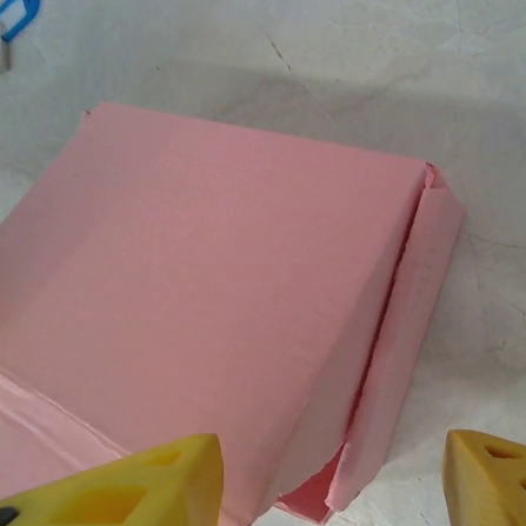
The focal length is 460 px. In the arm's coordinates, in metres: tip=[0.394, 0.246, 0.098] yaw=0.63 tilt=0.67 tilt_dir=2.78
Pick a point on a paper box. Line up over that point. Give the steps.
Paper box: pixel (197, 275)
Where the gripper would land: (422, 396)
Offset right in the picture ≈ -0.052 m
Offset up in the picture ≈ 0.041 m
Picture right, in the arm's axes = (cos(yaw), sin(yaw)) = (cos(0.63), sin(0.63)) = (0.808, 0.589)
Picture up, in the arm's axes = (-sin(yaw), cos(yaw)) = (-0.589, 0.808)
Move = offset right × picture right + offset up × picture up = -0.052 × (0.808, 0.589) + 0.041 × (-0.589, 0.808) = (-0.066, 0.003) m
Target = tip + move = (0.394, 0.246) + (-0.066, 0.003) = (0.328, 0.249) m
Distance to move = √((-0.066)² + 0.003²) = 0.066 m
Lined up before the move (within 0.02 m)? 0.066 ≥ 0.02, so no
